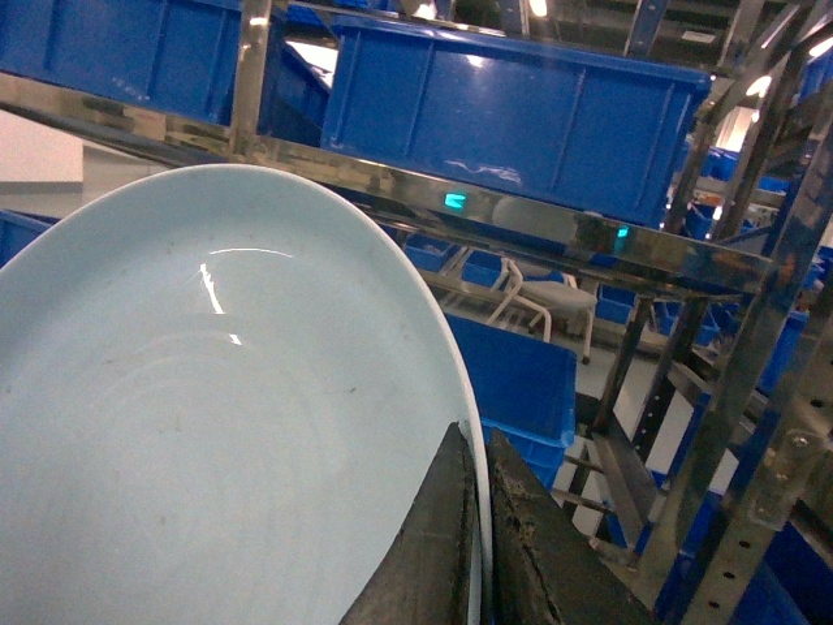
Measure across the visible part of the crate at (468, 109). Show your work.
True span: about 44.2 cm
Opposite edges: (334, 84), (676, 149)
Apparent span = sqrt((676 - 334)^2 + (149 - 84)^2) = 348 px
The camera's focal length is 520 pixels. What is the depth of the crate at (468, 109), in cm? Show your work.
Depth = focal length * true span / apparent span = 520 * 44.2 / 348 = 66.0 cm
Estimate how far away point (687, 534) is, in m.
0.64
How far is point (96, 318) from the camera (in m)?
0.15
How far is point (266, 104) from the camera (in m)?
0.69
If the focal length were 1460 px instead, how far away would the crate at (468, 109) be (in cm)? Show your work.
Depth = focal length * true span / apparent span = 1460 * 44.2 / 348 = 185.4 cm
